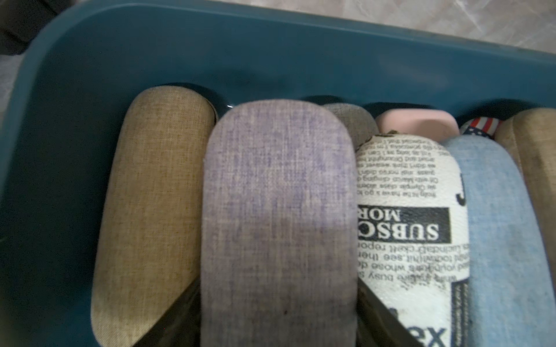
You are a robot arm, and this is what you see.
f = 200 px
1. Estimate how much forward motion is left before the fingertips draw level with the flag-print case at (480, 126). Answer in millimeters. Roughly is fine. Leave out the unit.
92
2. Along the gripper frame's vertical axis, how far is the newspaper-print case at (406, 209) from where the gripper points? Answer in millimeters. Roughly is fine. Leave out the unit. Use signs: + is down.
-33
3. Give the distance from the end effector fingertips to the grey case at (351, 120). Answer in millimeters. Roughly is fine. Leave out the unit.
107
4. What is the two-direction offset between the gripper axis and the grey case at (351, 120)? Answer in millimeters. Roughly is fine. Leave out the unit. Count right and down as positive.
(53, -56)
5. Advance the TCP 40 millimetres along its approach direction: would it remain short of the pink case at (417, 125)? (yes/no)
yes
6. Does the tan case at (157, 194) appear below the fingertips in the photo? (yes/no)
no
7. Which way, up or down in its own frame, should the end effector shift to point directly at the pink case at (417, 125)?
up
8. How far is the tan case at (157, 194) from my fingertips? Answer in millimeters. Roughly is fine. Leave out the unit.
83
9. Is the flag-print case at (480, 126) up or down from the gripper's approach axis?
up
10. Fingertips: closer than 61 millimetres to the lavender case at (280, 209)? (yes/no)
yes
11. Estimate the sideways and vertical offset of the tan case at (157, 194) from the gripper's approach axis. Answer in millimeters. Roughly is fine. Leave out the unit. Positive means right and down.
(-71, -24)
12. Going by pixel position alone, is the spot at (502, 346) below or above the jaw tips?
below
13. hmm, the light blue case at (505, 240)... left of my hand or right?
right
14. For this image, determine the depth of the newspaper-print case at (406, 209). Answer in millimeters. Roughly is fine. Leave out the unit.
89
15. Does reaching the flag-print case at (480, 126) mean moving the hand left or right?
right
